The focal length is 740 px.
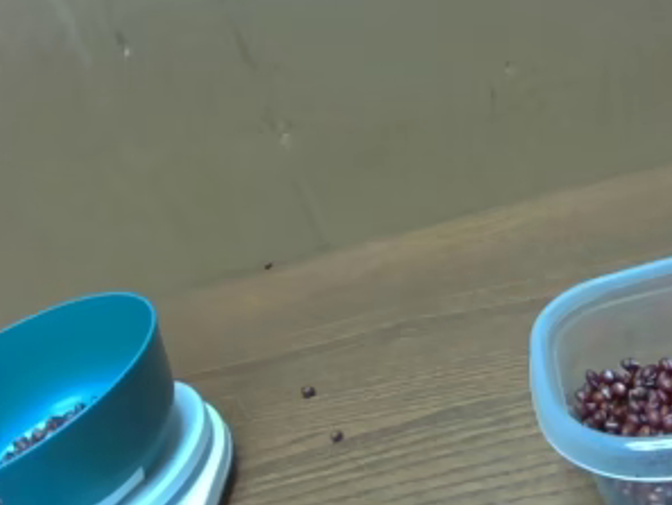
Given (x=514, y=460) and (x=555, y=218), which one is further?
(x=555, y=218)

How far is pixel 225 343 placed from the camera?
1.890 feet

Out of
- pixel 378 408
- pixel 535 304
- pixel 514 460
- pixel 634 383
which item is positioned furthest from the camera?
pixel 535 304

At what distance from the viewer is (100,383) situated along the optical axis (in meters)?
0.47

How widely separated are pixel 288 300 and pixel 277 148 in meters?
0.13

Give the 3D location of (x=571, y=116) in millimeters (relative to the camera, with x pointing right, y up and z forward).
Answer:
(185, 107, 572)

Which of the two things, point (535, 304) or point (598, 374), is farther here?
point (535, 304)

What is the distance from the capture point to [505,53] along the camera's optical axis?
21.91 inches

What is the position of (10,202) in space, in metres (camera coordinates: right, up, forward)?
(-0.303, 0.047, 0.694)

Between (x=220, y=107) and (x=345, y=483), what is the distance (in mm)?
347

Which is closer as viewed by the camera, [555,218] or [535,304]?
[535,304]

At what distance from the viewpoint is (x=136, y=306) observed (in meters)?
0.43

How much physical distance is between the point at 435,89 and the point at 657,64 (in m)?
0.17

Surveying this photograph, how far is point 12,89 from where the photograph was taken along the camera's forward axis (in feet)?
2.09

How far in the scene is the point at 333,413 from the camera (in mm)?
446

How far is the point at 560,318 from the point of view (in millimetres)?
320

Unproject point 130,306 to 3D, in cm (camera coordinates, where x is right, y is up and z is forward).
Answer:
(-12.0, -3.2, 43.5)

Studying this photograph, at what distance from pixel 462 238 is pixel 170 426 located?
287mm

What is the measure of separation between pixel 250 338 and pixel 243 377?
5.4cm

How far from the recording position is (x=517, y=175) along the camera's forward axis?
1.973 ft

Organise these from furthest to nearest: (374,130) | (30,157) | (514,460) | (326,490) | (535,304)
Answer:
(30,157)
(374,130)
(535,304)
(326,490)
(514,460)

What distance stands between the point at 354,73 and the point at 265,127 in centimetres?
8.9

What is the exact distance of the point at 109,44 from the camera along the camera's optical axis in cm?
60.4
